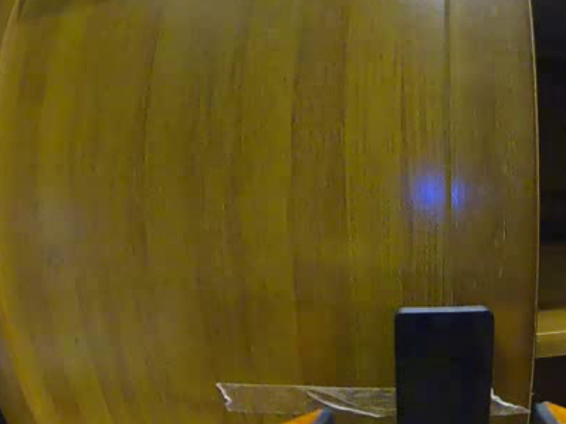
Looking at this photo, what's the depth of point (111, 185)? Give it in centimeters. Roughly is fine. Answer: 17 centimeters
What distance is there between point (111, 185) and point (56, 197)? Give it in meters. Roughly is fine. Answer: 0.03 meters
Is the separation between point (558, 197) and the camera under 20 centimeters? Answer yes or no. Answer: no
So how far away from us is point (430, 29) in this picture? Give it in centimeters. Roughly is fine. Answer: 14 centimeters
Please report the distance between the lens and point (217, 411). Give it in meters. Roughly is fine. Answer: 0.17 meters
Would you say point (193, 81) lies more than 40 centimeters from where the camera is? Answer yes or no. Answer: no
